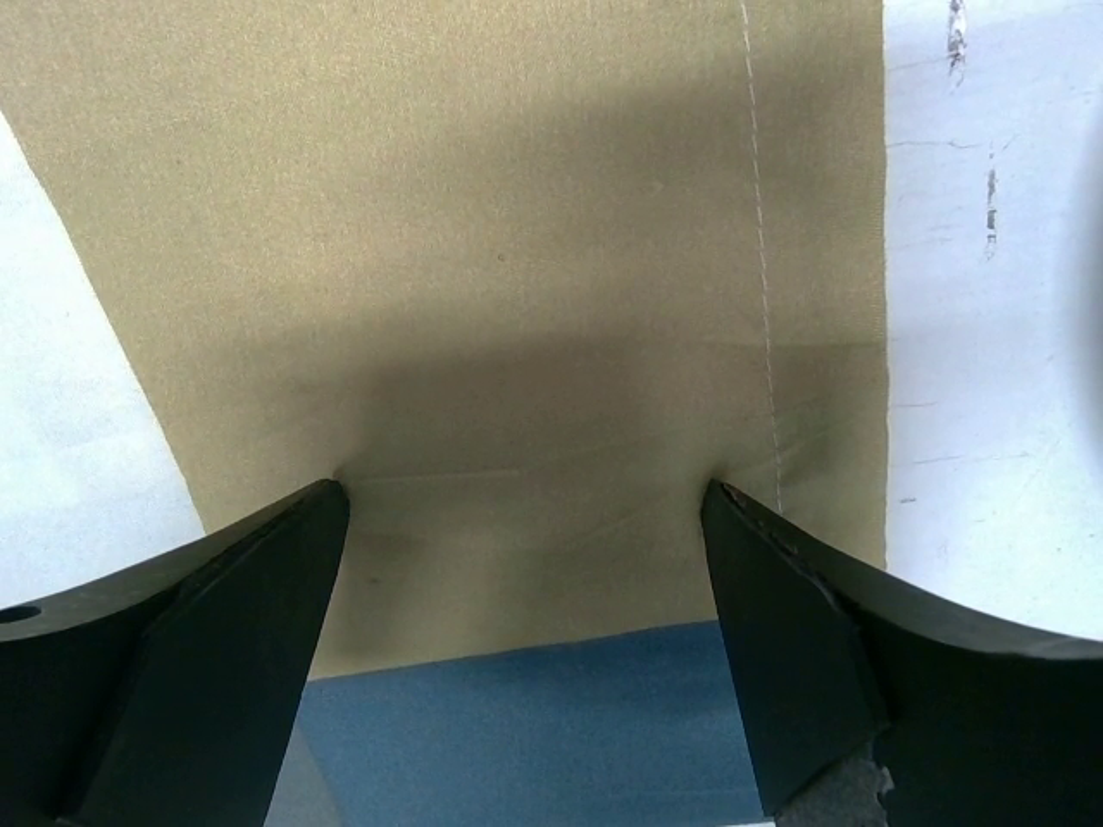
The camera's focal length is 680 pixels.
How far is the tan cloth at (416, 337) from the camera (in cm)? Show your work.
Actual span ≈ 15.3 cm
Endpoints: (121, 337), (883, 337)
Span in pixels = 883 - 121 = 762 px
Distance from the camera = focal length * actual span / span in pixels = 680 * 15.3 / 762 = 13.7 cm
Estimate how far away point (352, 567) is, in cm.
15.7
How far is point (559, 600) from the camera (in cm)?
15.9
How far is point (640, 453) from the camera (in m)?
0.144
